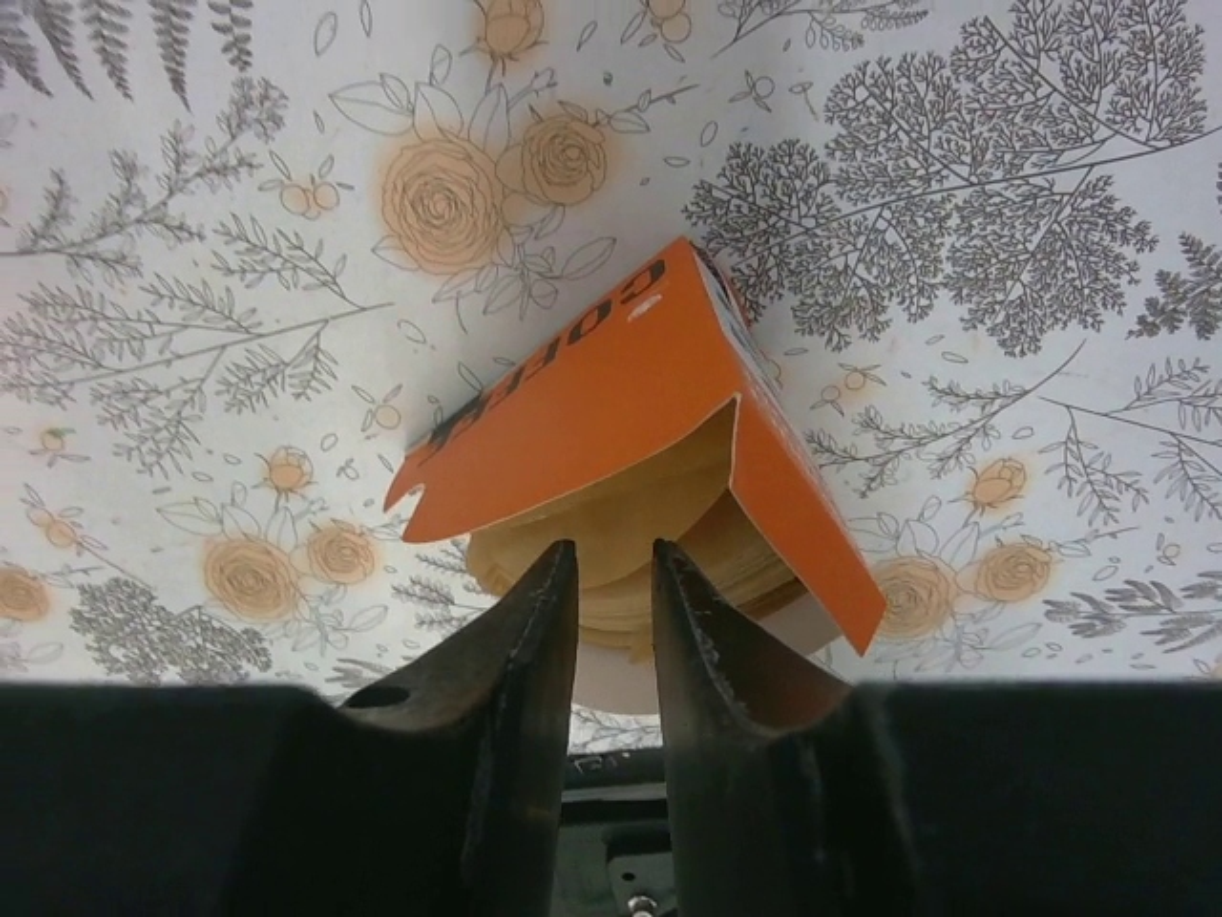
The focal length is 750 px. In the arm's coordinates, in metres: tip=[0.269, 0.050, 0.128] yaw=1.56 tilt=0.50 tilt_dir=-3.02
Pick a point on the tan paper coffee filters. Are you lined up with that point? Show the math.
Tan paper coffee filters: at (646, 509)
Spot straight below the gripper: (618, 514)
Error right in the image ≈ 0.007 m
Error up in the image ≈ 0.002 m
Image right, in the arm's axes = (cos(yaw), sin(yaw)) = (cos(1.56), sin(1.56)) = (0.011, 1.000)
Image up, in the arm's axes = (-sin(yaw), cos(yaw)) = (-1.000, 0.011)
Move = error right * image right + error up * image up = 0.007 * (0.011, 1.000) + 0.002 * (-1.000, 0.011) = (-0.002, 0.007) m
Goal = tip + move = (0.269, 0.050) + (-0.002, 0.007) = (0.267, 0.057) m
Distance to move = sqrt((-0.002)^2 + 0.007^2) = 0.007 m
Lined up (within 0.02 m)? 0.007 < 0.02, so yes
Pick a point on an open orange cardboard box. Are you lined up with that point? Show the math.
Open orange cardboard box: at (573, 373)
Spot straight below the gripper: (618, 514)
Error right in the image ≈ -0.013 m
Error up in the image ≈ 0.025 m
Image right, in the arm's axes = (cos(yaw), sin(yaw)) = (cos(1.56), sin(1.56)) = (0.011, 1.000)
Image up, in the arm's axes = (-sin(yaw), cos(yaw)) = (-1.000, 0.011)
Move = error right * image right + error up * image up = -0.013 * (0.011, 1.000) + 0.025 * (-1.000, 0.011) = (-0.025, -0.013) m
Goal = tip + move = (0.269, 0.050) + (-0.025, -0.013) = (0.244, 0.037) m
Distance to move = sqrt((-0.025)^2 + (-0.013)^2) = 0.028 m
Lined up (within 0.02 m)? 0.028 >= 0.02, so no
